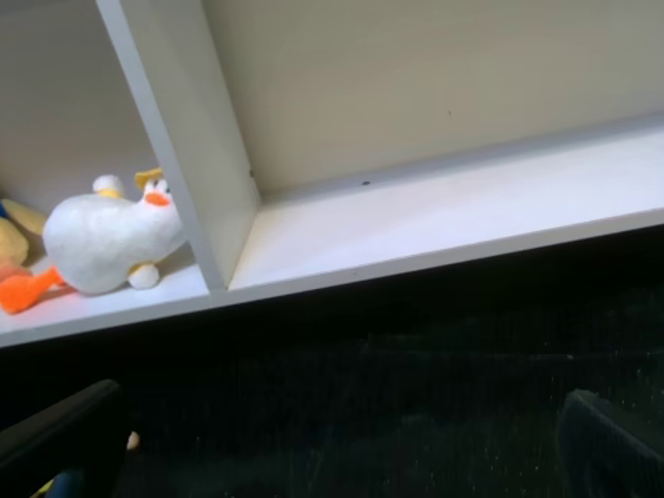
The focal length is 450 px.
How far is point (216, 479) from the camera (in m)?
0.292
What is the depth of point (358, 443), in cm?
29.3
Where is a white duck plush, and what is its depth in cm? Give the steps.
Pixel: (111, 235)
Edge pixels: (76, 196), (94, 293)
Span in the image = √((94 - 76)² + (293 - 196)²) = 99 px
Physical span ≈ 7.5 cm
Depth = focal length × physical span / span in the image = 450 × 7.5 / 99 = 34.1 cm
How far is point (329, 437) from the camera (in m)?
0.302
